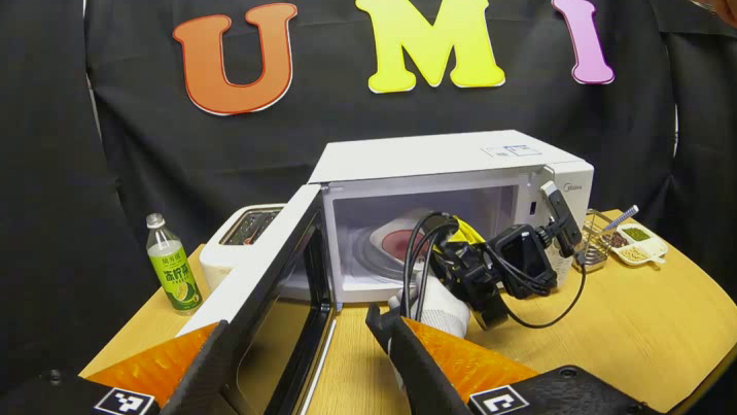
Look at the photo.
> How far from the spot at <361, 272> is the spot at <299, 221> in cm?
24.8 centimeters
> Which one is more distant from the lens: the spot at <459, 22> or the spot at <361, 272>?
the spot at <459, 22>
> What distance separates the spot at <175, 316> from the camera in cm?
44.9 centimeters
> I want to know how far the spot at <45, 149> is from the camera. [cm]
44.0 centimeters
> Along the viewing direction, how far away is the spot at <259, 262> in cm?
22.4 centimeters
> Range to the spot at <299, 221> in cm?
29.6 centimeters
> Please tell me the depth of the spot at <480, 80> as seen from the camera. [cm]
68.4 centimeters
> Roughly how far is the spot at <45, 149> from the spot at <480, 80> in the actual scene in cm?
100.8 centimeters
